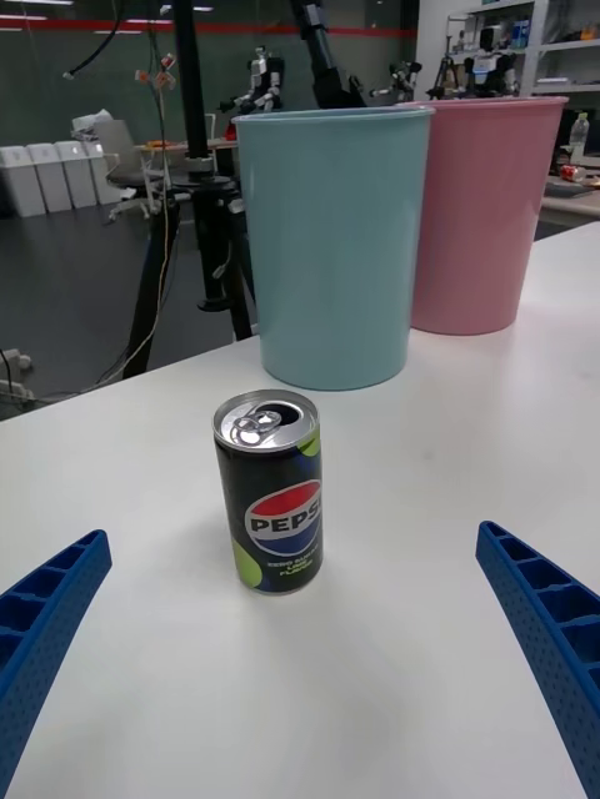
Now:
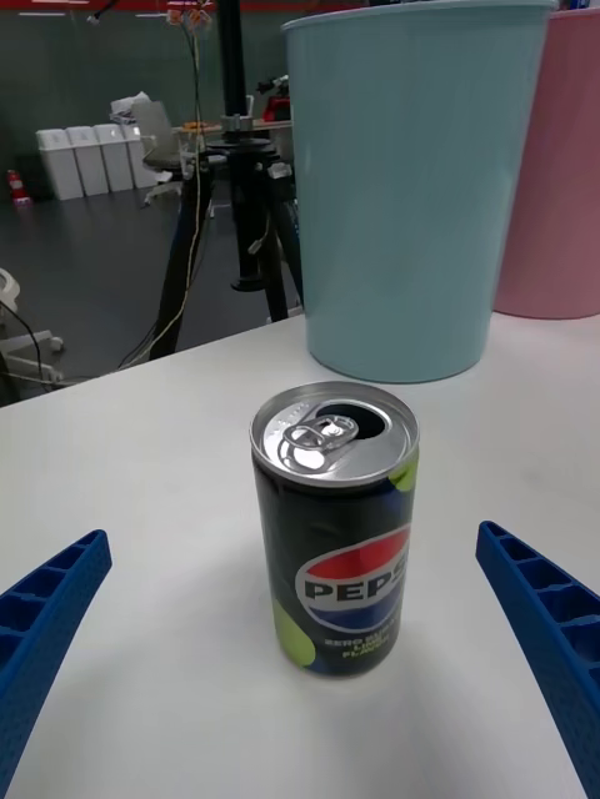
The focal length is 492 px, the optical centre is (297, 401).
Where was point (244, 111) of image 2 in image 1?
[206, 153]
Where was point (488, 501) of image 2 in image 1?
[394, 475]
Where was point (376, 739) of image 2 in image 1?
[303, 625]
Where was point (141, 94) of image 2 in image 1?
[103, 111]
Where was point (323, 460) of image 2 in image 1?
[258, 438]
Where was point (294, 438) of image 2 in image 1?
[240, 426]
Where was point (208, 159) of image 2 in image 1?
[174, 196]
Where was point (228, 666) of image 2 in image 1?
[202, 590]
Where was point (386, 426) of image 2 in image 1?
[300, 416]
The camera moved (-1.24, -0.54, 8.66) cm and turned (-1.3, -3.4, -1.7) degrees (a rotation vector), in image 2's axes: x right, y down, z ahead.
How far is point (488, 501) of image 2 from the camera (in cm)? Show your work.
Same point in image 1: (394, 475)
Lens distortion: small
With the camera's turn undone = (394, 475) rotated by (1.3, 3.4, 1.7) degrees = (422, 468)
Shift in x = 422 - 488 = -66 px
Pixels from centre = 422 - 297 = 125 px
Depth = (focal length × move right - pixels from centre × move ahead) / shift = (492 × (-1.24) - 125 × 8.66) / (-66) = (-610.08 - 1082.5) / (-66) = -1692.58 / (-66) = 25.6 cm
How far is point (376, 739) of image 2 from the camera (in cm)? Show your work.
Same point in image 1: (303, 625)
Lens distortion: small
With the camera's turn undone = (303, 625) rotated by (1.3, 3.4, 1.7) degrees = (326, 613)
Shift in y = 613 - 739 = -126 px
Pixels from centre = 613 - 401 = 212 px
Depth = (focal length × move down - pixels from centre × move ahead) / shift = (492 × (-0.54) - 212 × 8.66) / (-126) = (-265.68 - 1835.92) / (-126) = -2101.6 / (-126) = 16.7 cm
